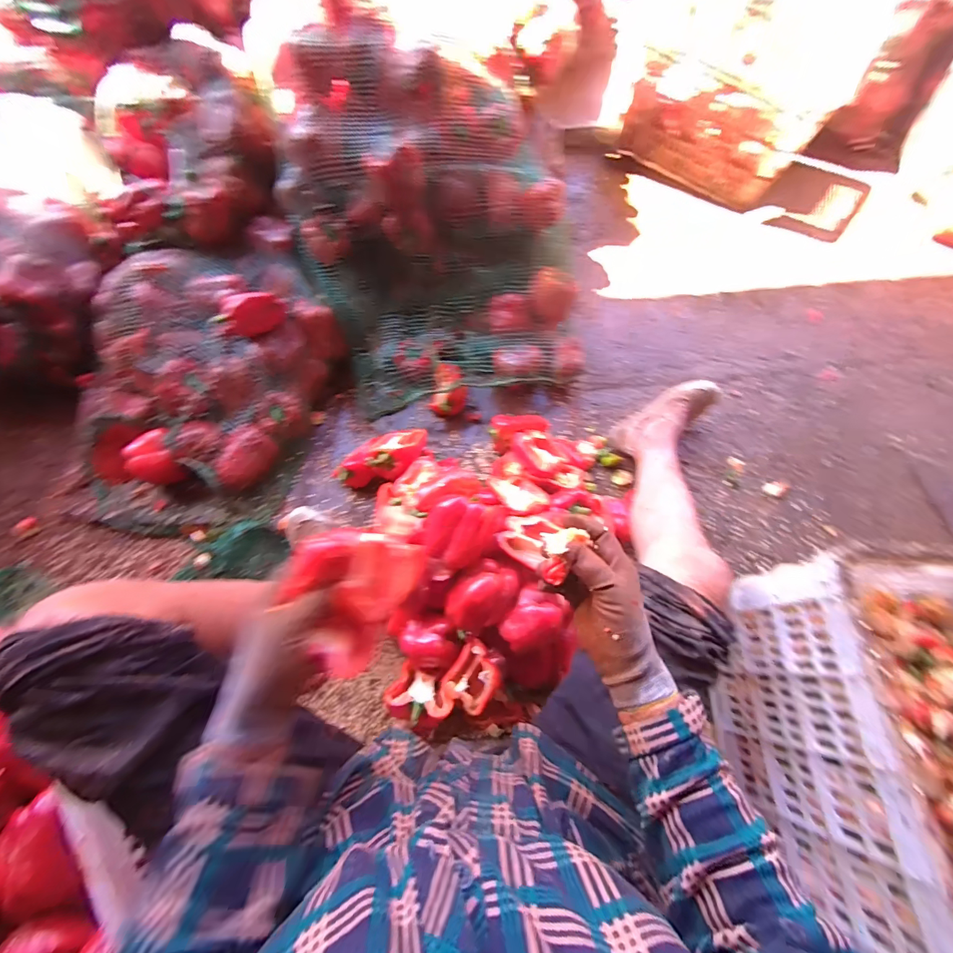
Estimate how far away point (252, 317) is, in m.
0.738
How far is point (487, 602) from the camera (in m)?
0.585
